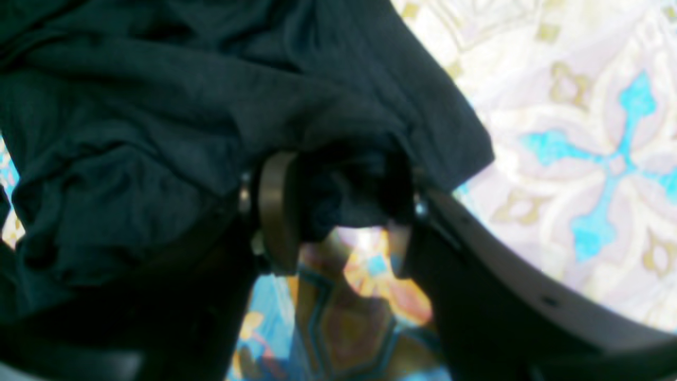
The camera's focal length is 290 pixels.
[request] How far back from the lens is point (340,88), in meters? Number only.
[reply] 0.109
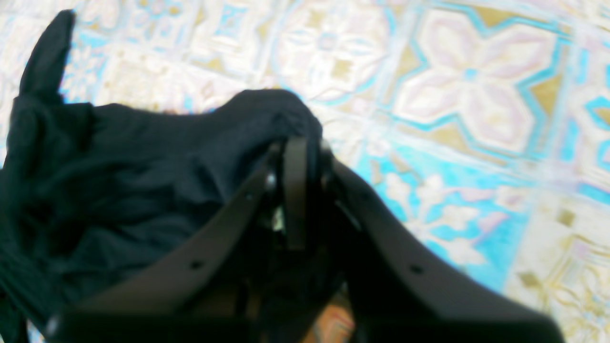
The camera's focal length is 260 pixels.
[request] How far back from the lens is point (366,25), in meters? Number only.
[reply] 0.168
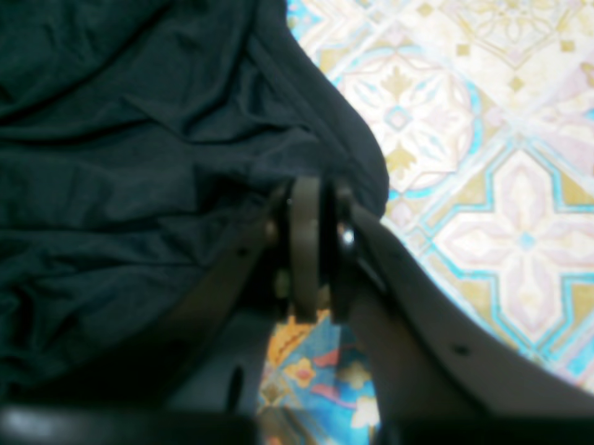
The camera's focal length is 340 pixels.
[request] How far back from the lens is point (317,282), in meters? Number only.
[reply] 0.098
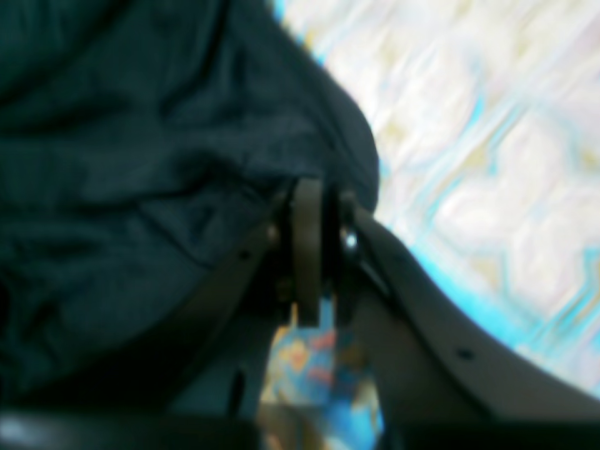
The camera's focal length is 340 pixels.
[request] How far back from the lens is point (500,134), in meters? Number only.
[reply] 0.151
